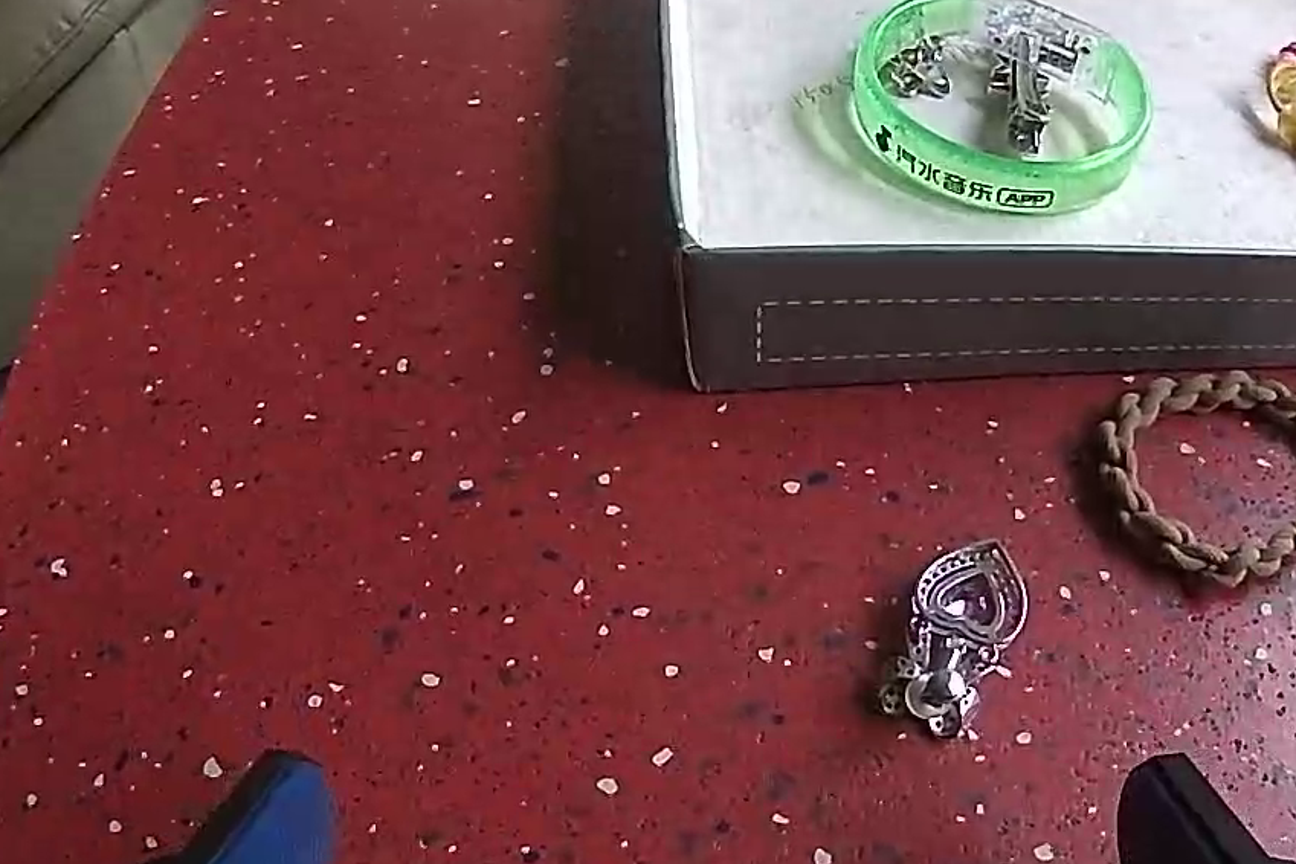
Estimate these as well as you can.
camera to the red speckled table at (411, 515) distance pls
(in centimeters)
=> 16.6 cm
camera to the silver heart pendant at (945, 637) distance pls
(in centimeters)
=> 14.0 cm
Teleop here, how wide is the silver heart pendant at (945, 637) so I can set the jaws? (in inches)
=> 0.7 in
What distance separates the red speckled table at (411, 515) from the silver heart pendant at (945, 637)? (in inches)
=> 3.8 in
